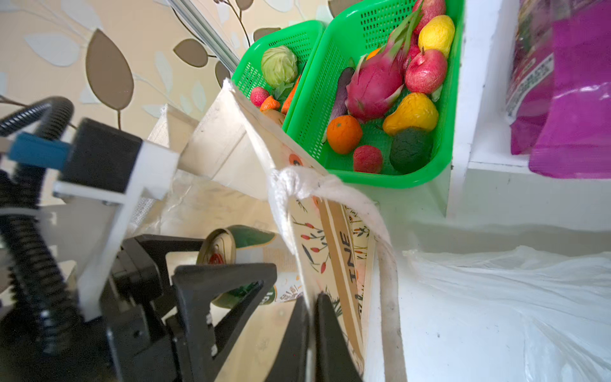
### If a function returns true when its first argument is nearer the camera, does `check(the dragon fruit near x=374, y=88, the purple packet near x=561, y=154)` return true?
No.

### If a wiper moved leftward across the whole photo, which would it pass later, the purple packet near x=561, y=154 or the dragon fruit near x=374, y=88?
The dragon fruit.

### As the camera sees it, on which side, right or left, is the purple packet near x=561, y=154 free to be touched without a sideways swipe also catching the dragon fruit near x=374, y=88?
Right.

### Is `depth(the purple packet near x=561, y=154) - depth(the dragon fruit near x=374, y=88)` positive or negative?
Negative.

